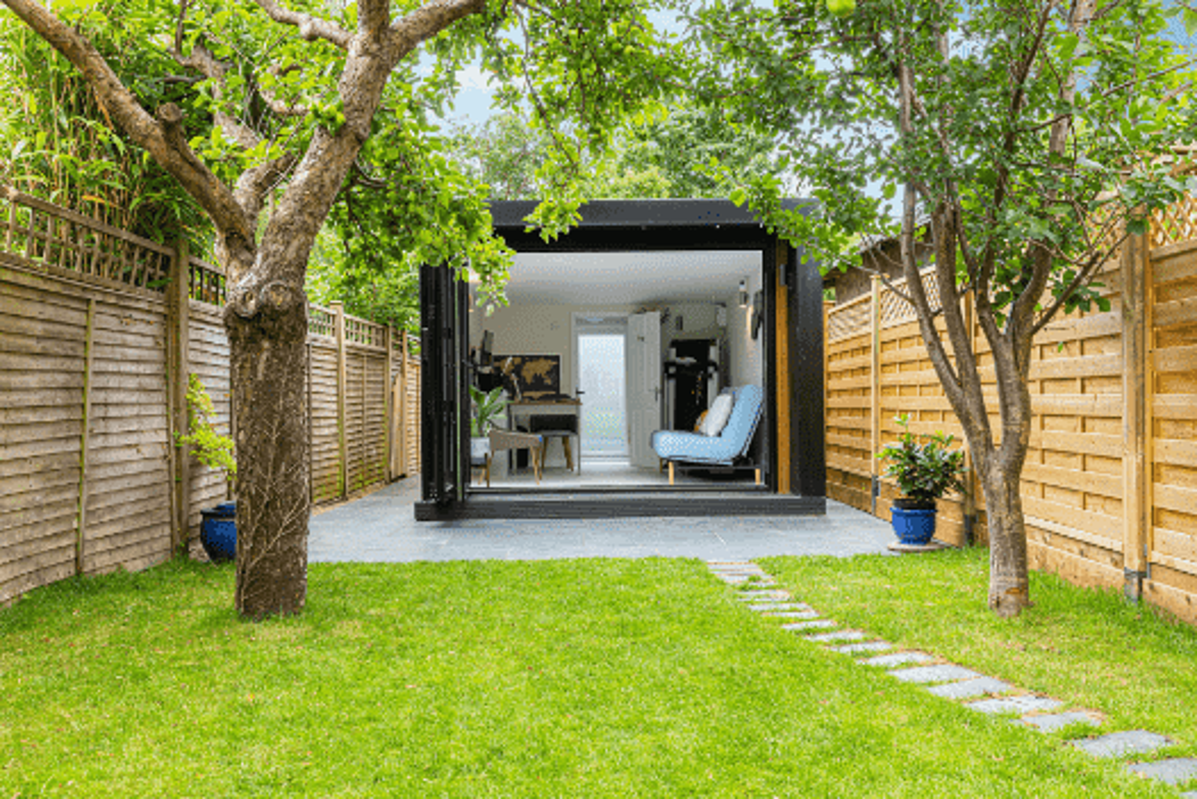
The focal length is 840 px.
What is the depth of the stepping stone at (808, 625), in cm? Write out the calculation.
Edge pixels: (782, 628), (835, 622)
True size: about 21.2 cm
Size in the image = sqrt((835 - 782)^2 + (628 - 622)^2) = 53 px
Depth = focal length * true size / size in the image = 840 * 21.2 / 53 = 336.0 cm
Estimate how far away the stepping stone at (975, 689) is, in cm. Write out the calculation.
Edge pixels: (927, 688), (1012, 688)
True size: about 26.4 cm
Size in the image = 1012 - 927 = 85 px
Depth = focal length * true size / size in the image = 840 * 26.4 / 85 = 260.9 cm
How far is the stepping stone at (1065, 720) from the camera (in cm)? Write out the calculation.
Edge pixels: (1021, 723), (1100, 716)
True size: about 21.9 cm
Size in the image = sqrt((1100 - 1021)^2 + (723 - 716)^2) = 79 px
Depth = focal length * true size / size in the image = 840 * 21.9 / 79 = 232.9 cm
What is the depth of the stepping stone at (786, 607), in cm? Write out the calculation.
Edge pixels: (748, 605), (811, 608)
True size: about 27.5 cm
Size in the image = sqrt((811 - 748)^2 + (608 - 605)^2) = 63 px
Depth = focal length * true size / size in the image = 840 * 27.5 / 63 = 366.7 cm
